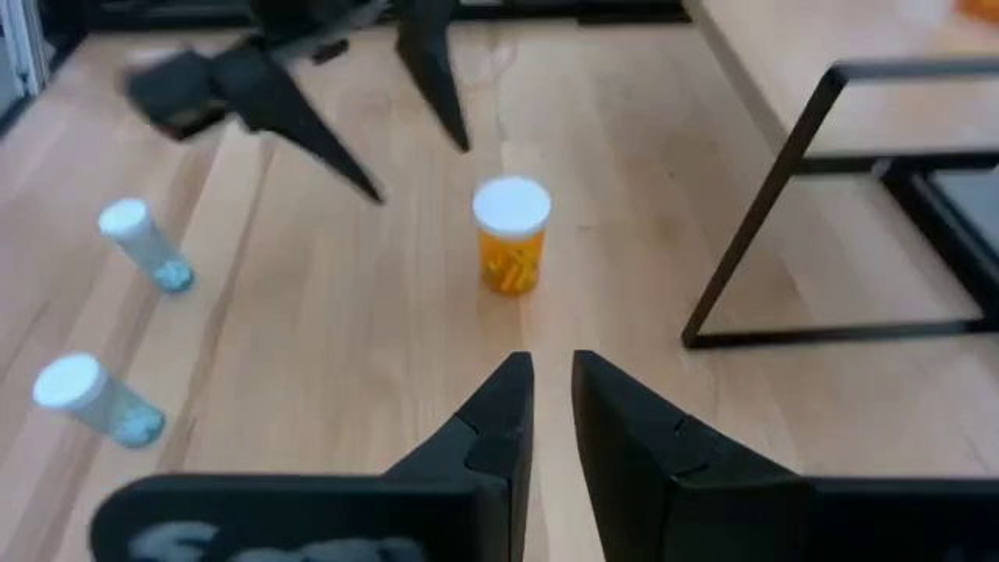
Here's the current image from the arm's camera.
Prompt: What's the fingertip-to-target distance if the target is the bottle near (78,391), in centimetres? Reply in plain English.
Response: The separation between the fingertips and the bottle near (78,391) measures 23.2 cm.

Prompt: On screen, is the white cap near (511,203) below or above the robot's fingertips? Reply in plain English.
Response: The white cap near (511,203) appears above the robot's fingertips in the picture.

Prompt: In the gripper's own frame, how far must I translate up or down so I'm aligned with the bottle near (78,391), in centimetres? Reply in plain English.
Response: The gripper's vertical error to the bottle near (78,391), expressed in its own frame, is 6.8 cm down.

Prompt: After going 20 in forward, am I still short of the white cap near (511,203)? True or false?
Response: False.

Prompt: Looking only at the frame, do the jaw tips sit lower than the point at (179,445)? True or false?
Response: False.

